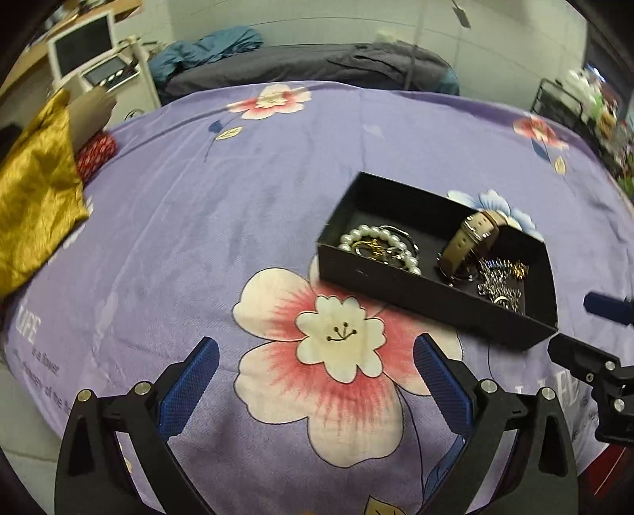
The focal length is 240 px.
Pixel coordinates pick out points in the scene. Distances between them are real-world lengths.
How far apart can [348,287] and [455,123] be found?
398 millimetres

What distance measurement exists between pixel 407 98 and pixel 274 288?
0.479 m

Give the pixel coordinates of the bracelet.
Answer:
(377, 237)

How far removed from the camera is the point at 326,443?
122 millimetres

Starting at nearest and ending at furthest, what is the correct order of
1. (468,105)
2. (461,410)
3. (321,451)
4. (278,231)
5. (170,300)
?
(461,410) → (321,451) → (170,300) → (278,231) → (468,105)

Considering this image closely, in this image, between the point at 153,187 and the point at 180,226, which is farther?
the point at 153,187

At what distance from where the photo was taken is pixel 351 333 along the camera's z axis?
163mm

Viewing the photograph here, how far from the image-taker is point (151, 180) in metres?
0.272

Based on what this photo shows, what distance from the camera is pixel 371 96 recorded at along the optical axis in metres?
0.393

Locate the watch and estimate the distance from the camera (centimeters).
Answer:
[471, 237], 14.7 centimeters

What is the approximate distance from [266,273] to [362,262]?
0.079 meters

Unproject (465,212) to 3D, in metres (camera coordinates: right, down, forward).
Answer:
(0.126, -0.047, 0.174)

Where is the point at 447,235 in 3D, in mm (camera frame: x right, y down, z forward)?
(120, -29, 199)

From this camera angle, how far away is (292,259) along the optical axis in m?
0.198

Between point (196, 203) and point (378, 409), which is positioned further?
point (196, 203)

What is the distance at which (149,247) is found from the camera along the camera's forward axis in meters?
0.206

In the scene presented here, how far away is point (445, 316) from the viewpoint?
155 mm

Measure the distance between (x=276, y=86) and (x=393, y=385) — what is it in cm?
56.3

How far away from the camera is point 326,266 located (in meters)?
0.170

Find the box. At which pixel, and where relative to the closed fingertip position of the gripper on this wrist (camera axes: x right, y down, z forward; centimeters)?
(436, 300), offset (8.0, -1.2, 1.7)
